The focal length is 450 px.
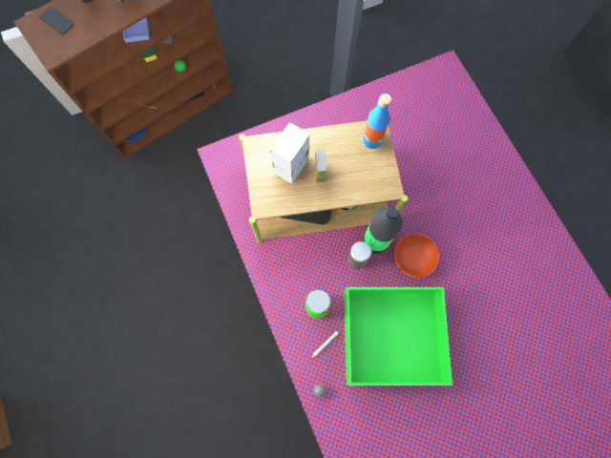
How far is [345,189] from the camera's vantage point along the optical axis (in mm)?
1368

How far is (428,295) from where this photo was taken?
1.512 m

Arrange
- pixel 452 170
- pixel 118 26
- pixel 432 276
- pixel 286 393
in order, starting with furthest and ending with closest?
1. pixel 286 393
2. pixel 118 26
3. pixel 452 170
4. pixel 432 276

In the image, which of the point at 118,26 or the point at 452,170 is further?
the point at 118,26

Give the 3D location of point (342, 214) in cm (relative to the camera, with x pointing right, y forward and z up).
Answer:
(12.8, 158.7, 5.2)

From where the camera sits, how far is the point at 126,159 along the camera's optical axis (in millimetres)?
2652

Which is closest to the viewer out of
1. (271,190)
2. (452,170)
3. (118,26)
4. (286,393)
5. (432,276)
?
(271,190)

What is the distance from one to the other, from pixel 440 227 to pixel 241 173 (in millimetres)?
731

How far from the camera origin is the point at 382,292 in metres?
1.490

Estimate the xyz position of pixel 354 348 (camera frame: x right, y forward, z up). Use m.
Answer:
(0.158, 1.462, -0.385)

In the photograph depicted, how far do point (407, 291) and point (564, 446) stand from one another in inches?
25.82

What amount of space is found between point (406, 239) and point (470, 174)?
1.180ft

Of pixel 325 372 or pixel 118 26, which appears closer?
pixel 325 372

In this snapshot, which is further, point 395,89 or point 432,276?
point 395,89

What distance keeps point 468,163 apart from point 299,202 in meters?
0.698

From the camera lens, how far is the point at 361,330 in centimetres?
147.9

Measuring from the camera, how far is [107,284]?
2.442m

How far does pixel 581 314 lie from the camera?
1.499 meters

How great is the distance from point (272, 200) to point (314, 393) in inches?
23.81

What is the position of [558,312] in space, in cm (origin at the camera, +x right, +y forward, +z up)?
(83.6, 150.1, -27.6)

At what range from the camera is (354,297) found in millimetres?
1510

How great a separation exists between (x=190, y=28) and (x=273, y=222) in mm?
1326

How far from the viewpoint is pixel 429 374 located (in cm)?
144.0
